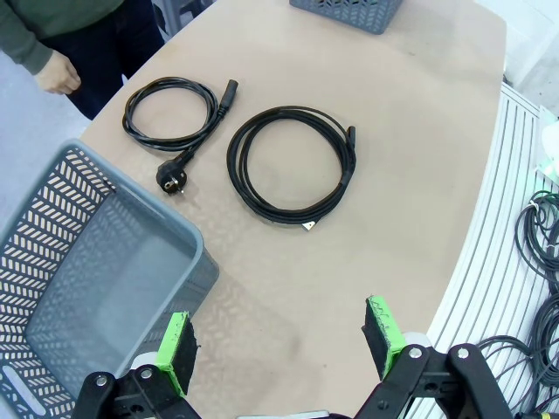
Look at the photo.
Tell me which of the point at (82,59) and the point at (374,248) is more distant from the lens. The point at (82,59).
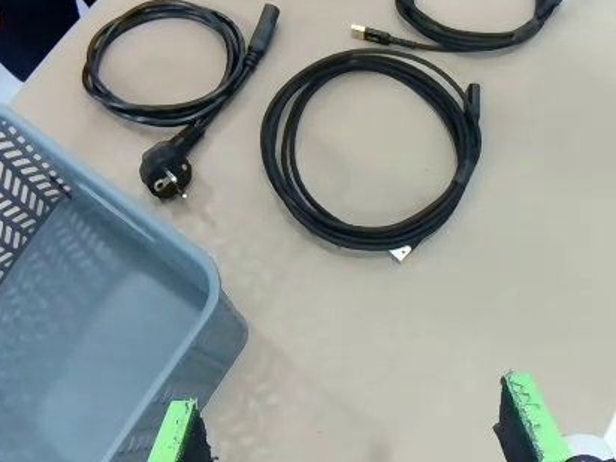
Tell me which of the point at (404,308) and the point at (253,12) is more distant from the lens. The point at (253,12).
